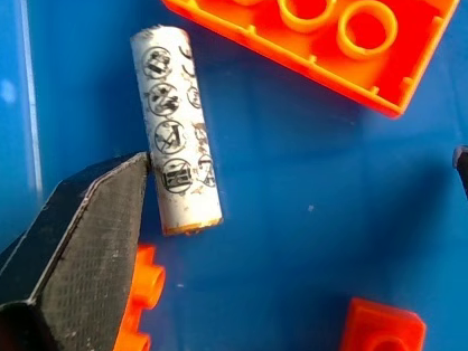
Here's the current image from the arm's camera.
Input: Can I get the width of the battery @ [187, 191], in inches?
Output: About 0.5 inches.
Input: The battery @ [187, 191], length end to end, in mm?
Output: About 47 millimeters.
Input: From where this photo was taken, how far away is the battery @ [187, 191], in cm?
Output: About 9.7 centimeters.
